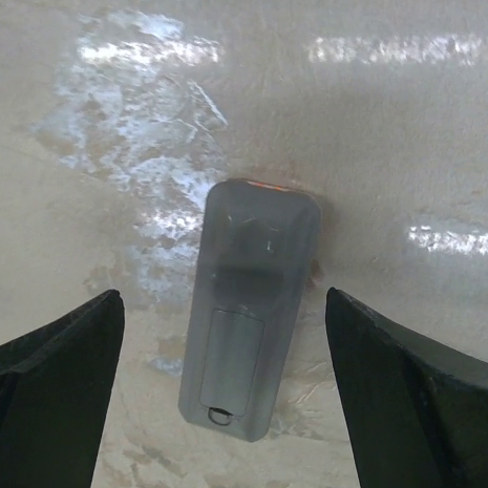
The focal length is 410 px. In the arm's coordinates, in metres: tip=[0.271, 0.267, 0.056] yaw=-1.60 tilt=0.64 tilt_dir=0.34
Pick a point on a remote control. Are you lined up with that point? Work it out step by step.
Remote control: at (246, 306)
Going straight down, the gripper lands at: (242, 272)
Offset right in the picture ≈ 0.001 m
Offset up in the picture ≈ -0.015 m
Picture right, in the arm's axes = (cos(yaw), sin(yaw)) = (cos(-1.60), sin(-1.60)) = (-0.029, -1.000)
Picture up, in the arm's axes = (-sin(yaw), cos(yaw)) = (1.000, -0.029)
Move = offset right · picture right + offset up · picture up = 0.001 · (-0.029, -1.000) + (-0.015) · (1.000, -0.029) = (-0.015, -0.001) m
New position = tip + move = (0.271, 0.267) + (-0.015, -0.001) = (0.256, 0.266) m
Distance to move = √((-0.015)² + (-0.001)²) = 0.015 m
Lined up (within 0.02 m)? 0.015 < 0.02, so yes
